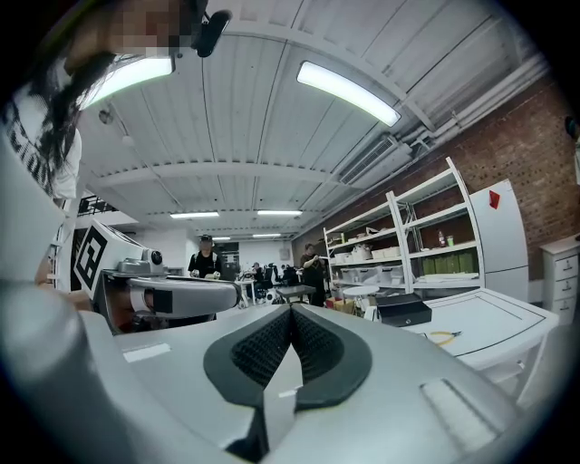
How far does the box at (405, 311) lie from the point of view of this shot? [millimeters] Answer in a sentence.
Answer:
The camera is separated from the box at (405, 311) by 534 mm.
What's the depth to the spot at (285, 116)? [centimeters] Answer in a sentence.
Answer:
Relative to the camera, the spot at (285, 116) sits at a depth of 145.1 cm.
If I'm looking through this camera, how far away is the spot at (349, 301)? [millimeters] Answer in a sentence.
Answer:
The spot at (349, 301) is at a depth of 2602 mm.
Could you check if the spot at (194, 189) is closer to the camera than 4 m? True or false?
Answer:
true
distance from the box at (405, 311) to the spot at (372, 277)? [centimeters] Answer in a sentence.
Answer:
The direct distance between the box at (405, 311) and the spot at (372, 277) works out to 190.5 cm.
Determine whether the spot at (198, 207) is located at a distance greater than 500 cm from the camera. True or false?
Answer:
false
